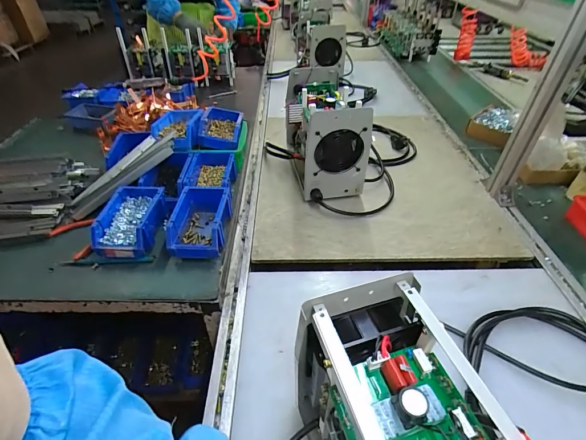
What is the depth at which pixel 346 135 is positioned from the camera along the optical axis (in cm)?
70.7

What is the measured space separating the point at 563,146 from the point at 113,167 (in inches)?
45.23

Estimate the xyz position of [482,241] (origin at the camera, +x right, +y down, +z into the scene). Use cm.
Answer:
(41.8, 4.7, 72.6)

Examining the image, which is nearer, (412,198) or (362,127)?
(362,127)

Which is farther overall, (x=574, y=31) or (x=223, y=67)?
(x=223, y=67)

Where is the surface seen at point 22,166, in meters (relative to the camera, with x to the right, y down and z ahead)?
(-0.641, -0.128, 0.780)

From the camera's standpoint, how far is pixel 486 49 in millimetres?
2118

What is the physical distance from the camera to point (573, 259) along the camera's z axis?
0.699m

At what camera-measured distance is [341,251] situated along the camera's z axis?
2.329 ft

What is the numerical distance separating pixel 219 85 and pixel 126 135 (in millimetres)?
689

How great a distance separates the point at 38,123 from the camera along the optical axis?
1126 millimetres

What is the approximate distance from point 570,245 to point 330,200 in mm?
540

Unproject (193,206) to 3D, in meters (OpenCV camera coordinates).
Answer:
(-0.225, -0.030, 0.745)

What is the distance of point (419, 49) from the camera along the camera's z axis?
1.629m

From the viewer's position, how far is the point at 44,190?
72.7 centimetres

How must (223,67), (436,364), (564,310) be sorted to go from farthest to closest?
(223,67), (564,310), (436,364)

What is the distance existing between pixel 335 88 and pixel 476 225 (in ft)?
1.577

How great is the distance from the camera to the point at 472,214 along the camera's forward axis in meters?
0.789

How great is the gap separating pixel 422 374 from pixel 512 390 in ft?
0.925

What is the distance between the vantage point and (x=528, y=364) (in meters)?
0.515

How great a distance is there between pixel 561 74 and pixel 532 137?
13.2cm

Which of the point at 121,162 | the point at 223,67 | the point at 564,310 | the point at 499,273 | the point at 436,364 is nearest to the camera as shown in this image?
the point at 436,364

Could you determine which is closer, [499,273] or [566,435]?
[566,435]
